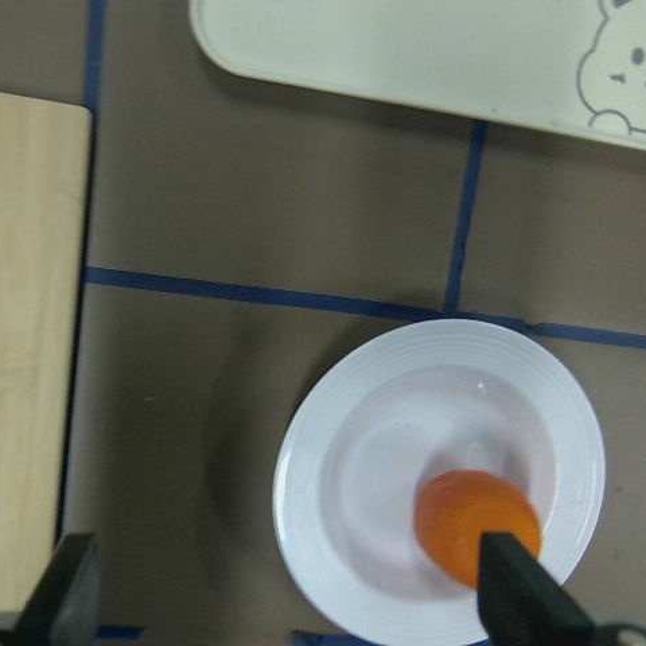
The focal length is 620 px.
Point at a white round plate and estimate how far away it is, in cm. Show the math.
Pixel: (435, 397)
Edges: (296, 583), (575, 380)
Size in the image = sqrt((575 - 296)^2 + (583 - 380)^2) = 345 px
Actual size ≈ 23.6 cm
Distance = focal length * actual size / size in the image = 620 * 23.6 / 345 = 42.4 cm
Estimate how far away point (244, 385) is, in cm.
43.3
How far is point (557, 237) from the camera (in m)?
0.437
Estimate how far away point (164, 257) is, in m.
0.413
